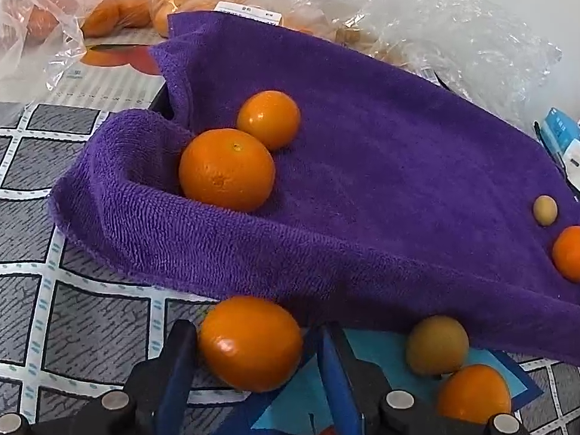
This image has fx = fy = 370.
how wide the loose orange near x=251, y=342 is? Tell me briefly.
Something like 0.033 m.

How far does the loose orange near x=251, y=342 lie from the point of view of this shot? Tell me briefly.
It's roughly 0.104 m from the lens.

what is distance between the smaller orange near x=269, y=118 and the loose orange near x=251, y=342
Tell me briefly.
Looks like 0.115 m.

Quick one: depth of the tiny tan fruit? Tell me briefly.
Its depth is about 0.231 m.

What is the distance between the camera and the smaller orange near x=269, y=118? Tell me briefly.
Roughly 0.176 m.

